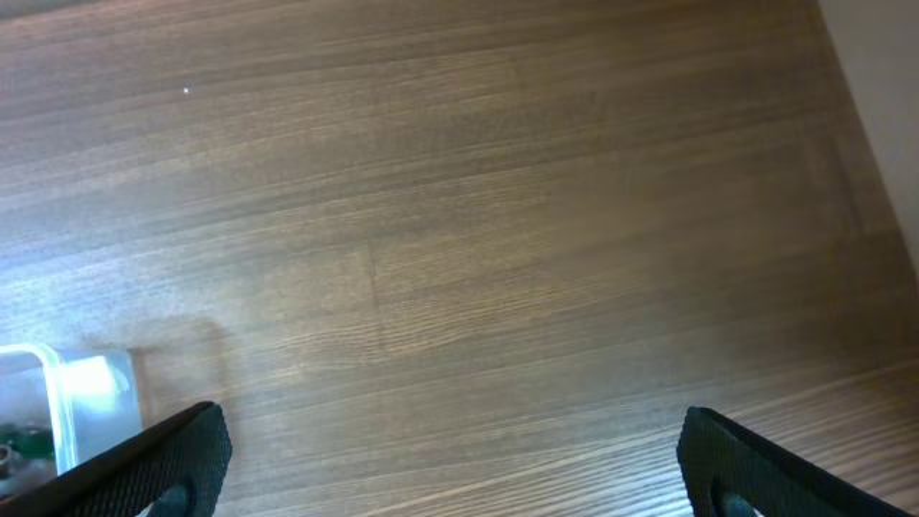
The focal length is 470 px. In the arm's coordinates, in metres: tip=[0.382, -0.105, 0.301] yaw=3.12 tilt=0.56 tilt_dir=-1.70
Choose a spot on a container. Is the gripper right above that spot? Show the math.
Container: at (65, 424)
Where the gripper would land: (431, 344)
Error right in the image: about -0.234 m
Error up in the image: about -0.047 m
Image right, in the arm's axes = (cos(yaw), sin(yaw)) = (cos(3.12), sin(3.12)) = (-1.000, 0.022)
Image up, in the arm's axes = (-sin(yaw), cos(yaw)) = (-0.022, -1.000)
Move = error right * image right + error up * image up = -0.234 * (-1.000, 0.022) + (-0.047) * (-0.022, -1.000) = (0.235, 0.042) m
New position = tip + move = (0.382, -0.105) + (0.235, 0.042) = (0.617, -0.063) m
Length of the move = sqrt(0.235^2 + 0.042^2) = 0.239 m
Lined up (within 0.02 m)? 0.239 >= 0.02, so no
